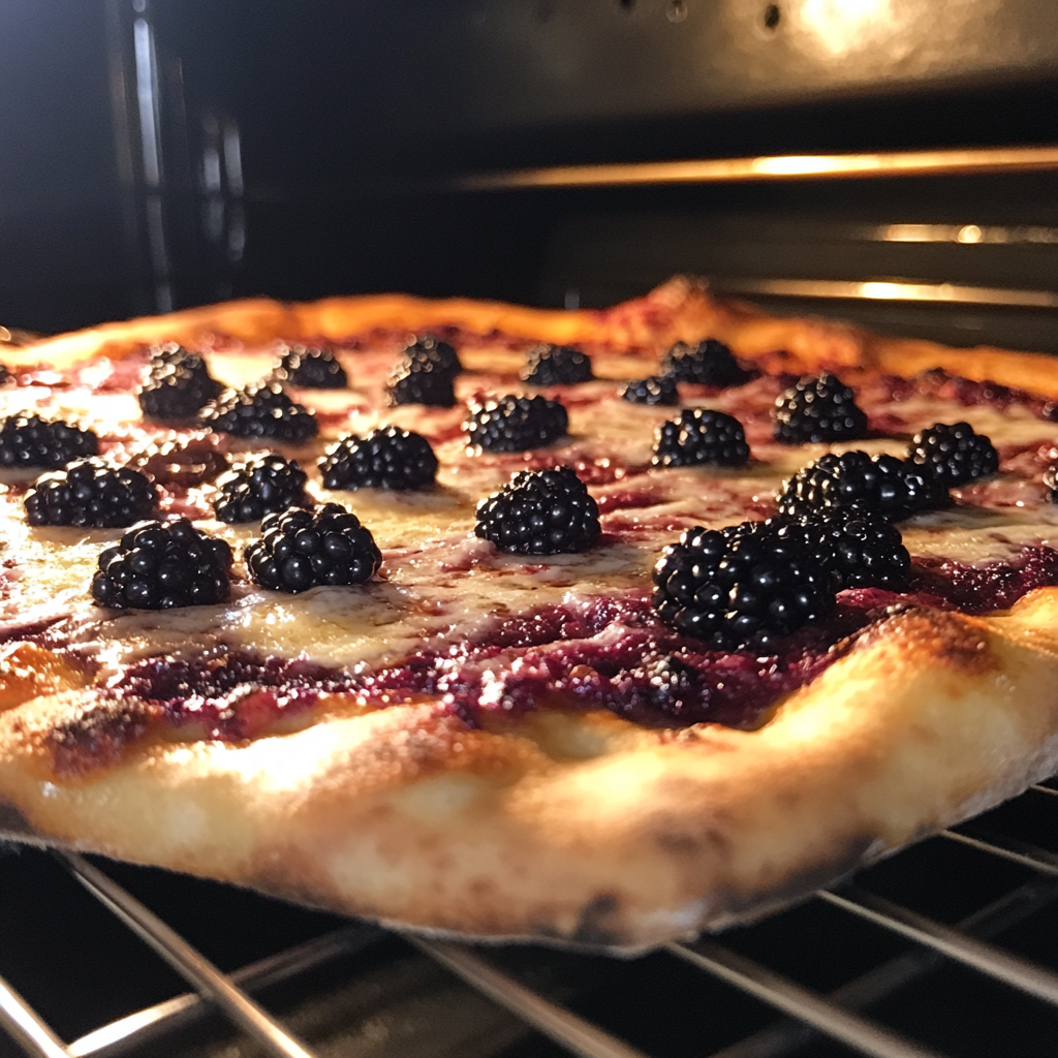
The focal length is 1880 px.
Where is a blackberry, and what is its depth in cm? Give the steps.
Position in the image: (742, 585)
Edge pixels: (655, 583), (833, 587)
Apparent size = √((833 − 655)² + (587 − 583)²) = 178 px
Real size ≈ 2.6 cm
Depth = focal length × real size ÷ apparent size = 1880 × 2.6 ÷ 178 = 27.5 cm
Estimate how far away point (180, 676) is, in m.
0.270
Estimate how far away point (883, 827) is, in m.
0.236
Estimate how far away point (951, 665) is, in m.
0.259
